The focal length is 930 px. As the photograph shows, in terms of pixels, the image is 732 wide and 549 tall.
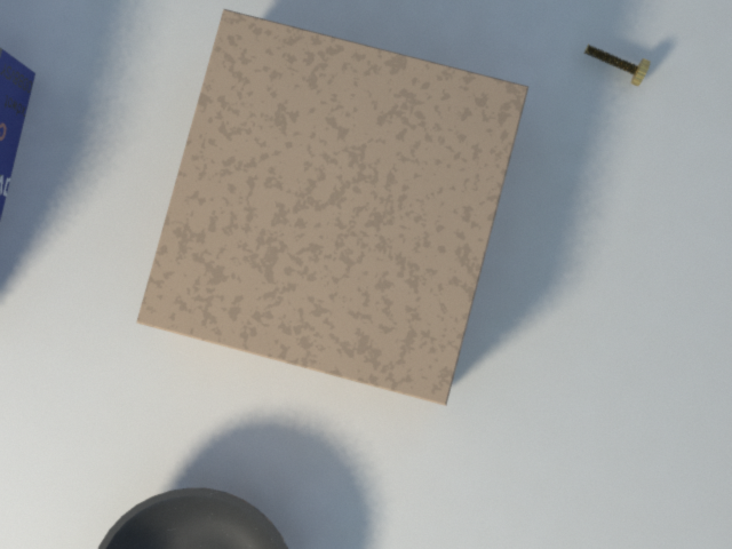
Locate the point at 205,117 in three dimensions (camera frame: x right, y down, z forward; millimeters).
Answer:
(-64, -63, 372)

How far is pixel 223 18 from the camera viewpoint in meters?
0.375

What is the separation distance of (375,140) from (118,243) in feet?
0.431

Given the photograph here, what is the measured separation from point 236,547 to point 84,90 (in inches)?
8.48

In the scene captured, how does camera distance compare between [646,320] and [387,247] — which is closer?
[387,247]

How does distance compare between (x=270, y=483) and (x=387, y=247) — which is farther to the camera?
(x=270, y=483)

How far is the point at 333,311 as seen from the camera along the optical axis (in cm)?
36.7

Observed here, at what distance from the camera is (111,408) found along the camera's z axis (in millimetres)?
415

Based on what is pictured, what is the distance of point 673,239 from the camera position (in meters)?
0.414

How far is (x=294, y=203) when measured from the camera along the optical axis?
37.0 cm

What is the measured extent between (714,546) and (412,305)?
0.574 ft

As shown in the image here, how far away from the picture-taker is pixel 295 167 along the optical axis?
1.215 ft

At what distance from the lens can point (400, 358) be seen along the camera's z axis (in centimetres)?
36.5

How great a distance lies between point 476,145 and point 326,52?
0.232 feet

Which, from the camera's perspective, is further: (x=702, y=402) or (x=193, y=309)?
(x=702, y=402)

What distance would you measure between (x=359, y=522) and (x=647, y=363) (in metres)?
0.145

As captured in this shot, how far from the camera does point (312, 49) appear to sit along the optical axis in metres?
0.373

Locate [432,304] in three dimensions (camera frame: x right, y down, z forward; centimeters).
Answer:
(2.6, 1.2, 36.6)

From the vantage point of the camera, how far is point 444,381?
14.34 inches

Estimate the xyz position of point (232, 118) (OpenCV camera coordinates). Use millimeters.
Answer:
(-53, -62, 372)

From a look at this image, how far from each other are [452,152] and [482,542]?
0.561 feet
